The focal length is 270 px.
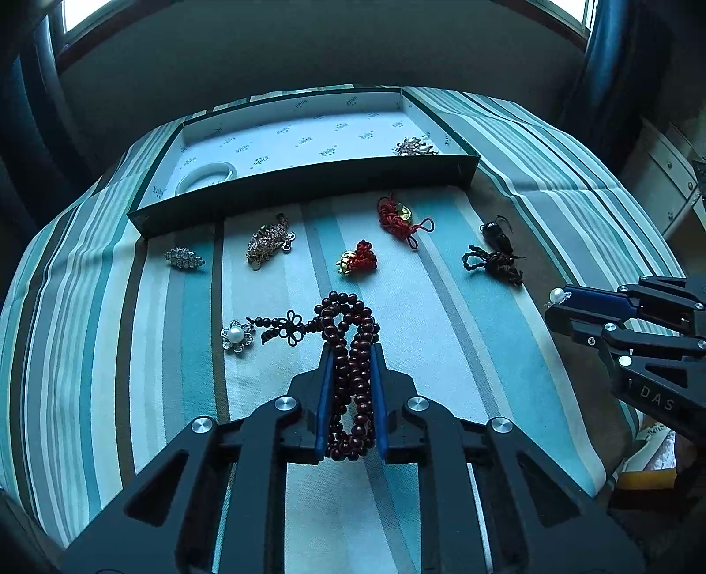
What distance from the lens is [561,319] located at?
126 mm

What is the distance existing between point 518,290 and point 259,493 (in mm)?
202

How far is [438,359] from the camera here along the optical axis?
15.1 cm

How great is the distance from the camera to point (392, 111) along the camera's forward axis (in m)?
0.34

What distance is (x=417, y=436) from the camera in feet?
0.22

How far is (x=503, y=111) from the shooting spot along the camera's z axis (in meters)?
0.47

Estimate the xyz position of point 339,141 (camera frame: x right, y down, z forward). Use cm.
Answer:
(-1.6, -16.6, 28.2)

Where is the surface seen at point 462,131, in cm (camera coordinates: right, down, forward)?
(15.8, -22.2, 32.1)

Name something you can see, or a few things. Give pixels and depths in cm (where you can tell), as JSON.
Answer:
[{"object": "white bangle", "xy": [208, 175]}, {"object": "pearl brooch", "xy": [415, 147], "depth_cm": 24.7}, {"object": "dark red bead strand", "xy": [351, 371]}, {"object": "open box", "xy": [309, 186], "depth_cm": 21.1}]

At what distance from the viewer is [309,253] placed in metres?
0.19

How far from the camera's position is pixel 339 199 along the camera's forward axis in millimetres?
225

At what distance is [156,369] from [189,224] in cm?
12.9

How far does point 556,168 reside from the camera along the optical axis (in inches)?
11.43

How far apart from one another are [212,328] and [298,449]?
0.409 ft

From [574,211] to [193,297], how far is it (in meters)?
0.40

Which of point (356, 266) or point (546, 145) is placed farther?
point (546, 145)

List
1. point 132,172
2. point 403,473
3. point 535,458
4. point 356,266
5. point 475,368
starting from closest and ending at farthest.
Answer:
1. point 535,458
2. point 403,473
3. point 475,368
4. point 356,266
5. point 132,172

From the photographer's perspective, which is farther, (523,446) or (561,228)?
(561,228)
